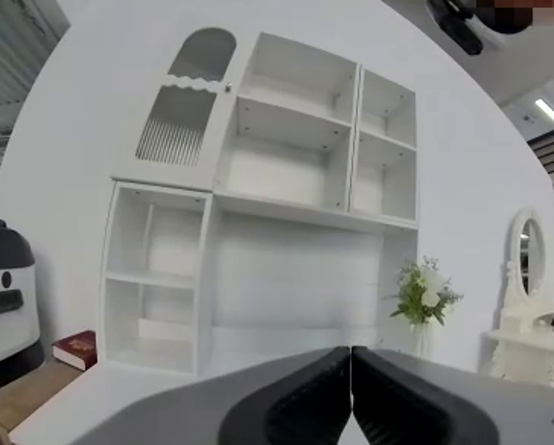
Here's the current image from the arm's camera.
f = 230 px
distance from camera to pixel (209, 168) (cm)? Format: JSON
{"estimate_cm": 65.8}
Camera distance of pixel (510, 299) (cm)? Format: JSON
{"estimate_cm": 87.8}
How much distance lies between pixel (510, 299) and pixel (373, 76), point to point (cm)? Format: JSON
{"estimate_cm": 149.9}
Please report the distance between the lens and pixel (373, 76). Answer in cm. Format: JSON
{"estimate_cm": 82.3}
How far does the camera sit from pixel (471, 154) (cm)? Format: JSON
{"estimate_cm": 106.7}
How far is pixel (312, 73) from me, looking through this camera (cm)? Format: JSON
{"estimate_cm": 91.7}
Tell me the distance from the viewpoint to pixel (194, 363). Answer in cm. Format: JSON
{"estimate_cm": 58.2}
